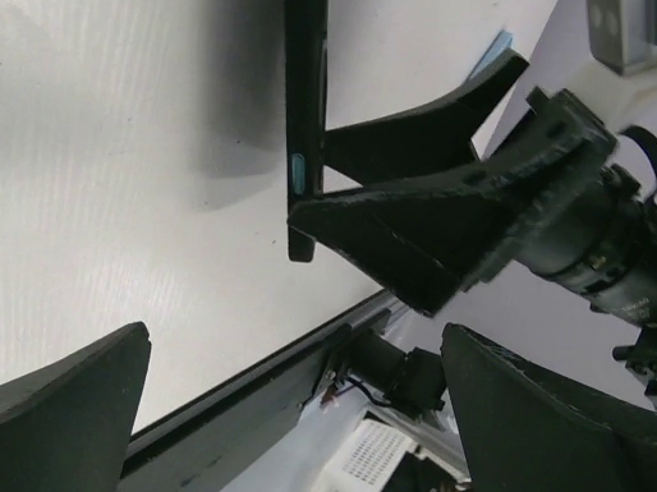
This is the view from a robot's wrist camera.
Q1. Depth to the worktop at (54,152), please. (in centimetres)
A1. Roughly 17.1 cm

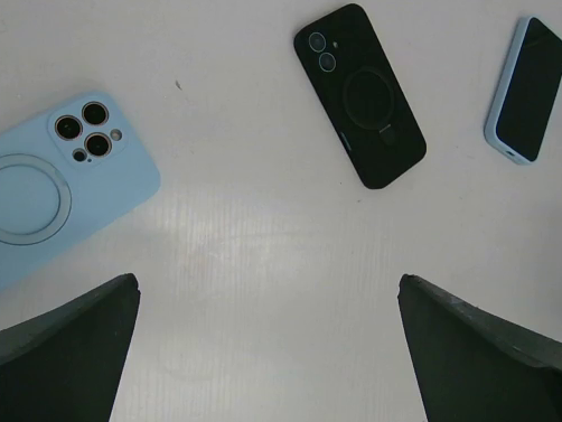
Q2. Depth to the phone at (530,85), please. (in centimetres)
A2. Roughly 46.5 cm

